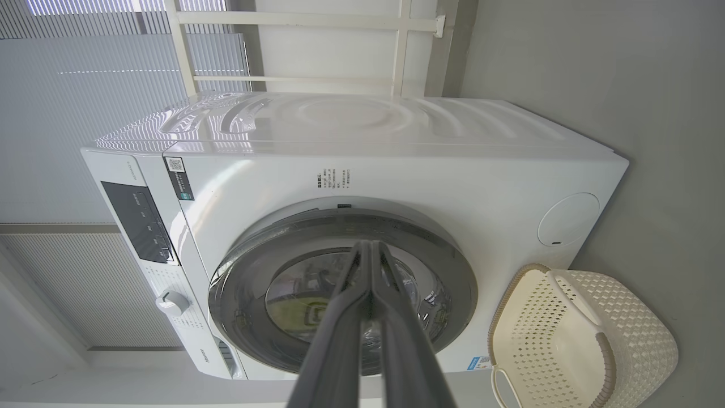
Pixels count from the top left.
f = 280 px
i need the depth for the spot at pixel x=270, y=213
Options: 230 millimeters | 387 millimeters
387 millimeters
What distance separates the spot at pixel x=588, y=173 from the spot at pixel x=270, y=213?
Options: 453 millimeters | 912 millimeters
453 millimeters
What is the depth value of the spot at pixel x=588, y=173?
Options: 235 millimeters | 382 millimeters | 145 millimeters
382 millimeters
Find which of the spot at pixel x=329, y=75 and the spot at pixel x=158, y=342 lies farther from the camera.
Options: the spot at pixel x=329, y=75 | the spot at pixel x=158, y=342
the spot at pixel x=158, y=342
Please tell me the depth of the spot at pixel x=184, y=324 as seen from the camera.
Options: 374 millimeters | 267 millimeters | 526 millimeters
526 millimeters
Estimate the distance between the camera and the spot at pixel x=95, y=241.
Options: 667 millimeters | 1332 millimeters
1332 millimeters
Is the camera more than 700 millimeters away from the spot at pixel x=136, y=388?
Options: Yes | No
Yes
